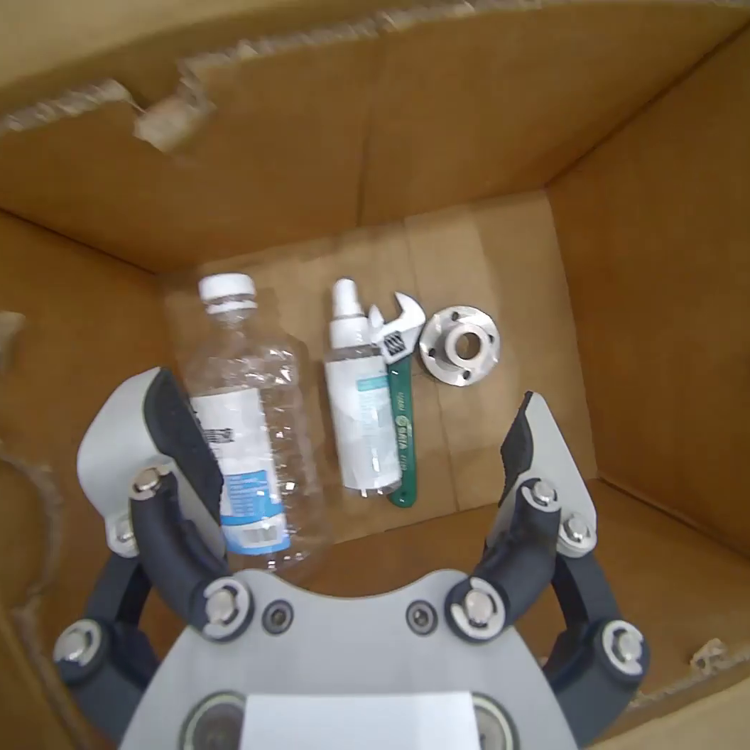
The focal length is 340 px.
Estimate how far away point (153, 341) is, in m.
0.219
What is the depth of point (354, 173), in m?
0.165
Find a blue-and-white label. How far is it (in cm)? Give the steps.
Position in the image: (254, 524)
Edge pixels: (224, 393), (261, 554)
Size in pixels = √((261 − 224)² + (554 − 393)²) = 165 px
Actual size ≈ 9.4 cm
Depth = focal length × actual size ÷ size in pixels = 340 × 9.4 ÷ 165 = 19.4 cm
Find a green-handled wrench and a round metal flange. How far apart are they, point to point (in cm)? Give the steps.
Green-handled wrench: at (396, 337), depth ≈ 23.2 cm
Round metal flange: at (459, 342), depth ≈ 24.3 cm
Difference in the image plane ≈ 4.7 cm
Depth difference = 24.3 − 23.2 = 1.1 cm
Distance = √(difference in the image plane² + depth difference²) = √(4.7² + 1.1²) = 4.8 cm
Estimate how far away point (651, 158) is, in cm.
16.0
